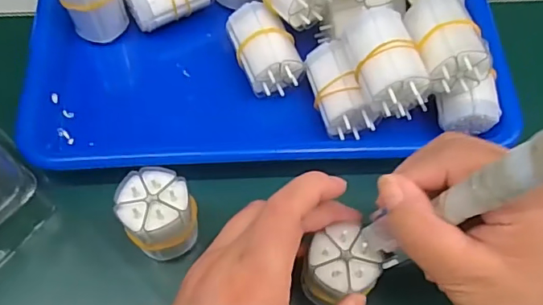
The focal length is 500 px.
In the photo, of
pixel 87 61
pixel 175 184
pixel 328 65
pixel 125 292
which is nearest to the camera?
pixel 175 184

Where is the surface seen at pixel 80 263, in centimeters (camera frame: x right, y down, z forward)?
(-12.1, 7.1, 31.6)

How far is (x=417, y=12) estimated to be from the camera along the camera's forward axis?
329 mm

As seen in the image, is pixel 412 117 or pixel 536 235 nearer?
pixel 536 235

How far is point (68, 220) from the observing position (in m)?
0.328

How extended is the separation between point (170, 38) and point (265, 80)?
0.097m

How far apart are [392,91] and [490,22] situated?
13.2 cm

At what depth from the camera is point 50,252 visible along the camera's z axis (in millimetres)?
318

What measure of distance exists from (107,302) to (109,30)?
0.195m

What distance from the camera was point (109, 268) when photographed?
1.032 feet

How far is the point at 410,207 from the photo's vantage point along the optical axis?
0.224 m

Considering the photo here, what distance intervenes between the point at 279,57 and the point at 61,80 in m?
0.157

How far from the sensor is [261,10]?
13.93 inches

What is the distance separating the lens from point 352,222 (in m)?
0.272

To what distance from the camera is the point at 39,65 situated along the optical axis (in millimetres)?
348

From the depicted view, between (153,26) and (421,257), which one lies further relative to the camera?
(153,26)

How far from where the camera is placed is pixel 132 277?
31.2 cm

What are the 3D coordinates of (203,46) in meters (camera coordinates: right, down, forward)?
(-0.052, -0.081, 0.387)

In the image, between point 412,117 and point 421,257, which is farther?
point 412,117

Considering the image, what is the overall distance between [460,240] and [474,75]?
0.131 meters

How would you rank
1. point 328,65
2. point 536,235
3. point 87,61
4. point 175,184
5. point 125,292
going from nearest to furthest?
point 536,235
point 175,184
point 125,292
point 328,65
point 87,61

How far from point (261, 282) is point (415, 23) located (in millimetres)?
204

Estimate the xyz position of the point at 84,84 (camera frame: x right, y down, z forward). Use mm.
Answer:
(-137, -50, 370)
